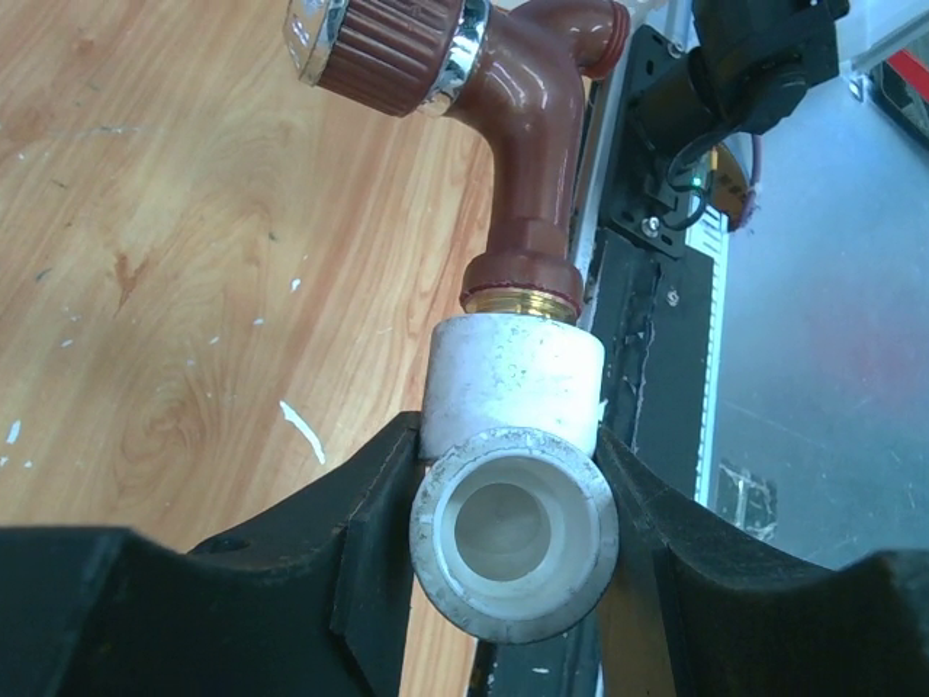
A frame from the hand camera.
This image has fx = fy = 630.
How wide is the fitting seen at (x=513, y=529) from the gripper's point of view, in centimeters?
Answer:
Roughly 2.8 centimeters.
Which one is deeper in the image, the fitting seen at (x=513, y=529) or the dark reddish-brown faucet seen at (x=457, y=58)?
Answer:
The dark reddish-brown faucet is the farther one.
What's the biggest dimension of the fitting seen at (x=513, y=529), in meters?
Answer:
close to 0.057 meters
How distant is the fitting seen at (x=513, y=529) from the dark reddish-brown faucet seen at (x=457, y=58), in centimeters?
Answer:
approx 9.1 centimeters
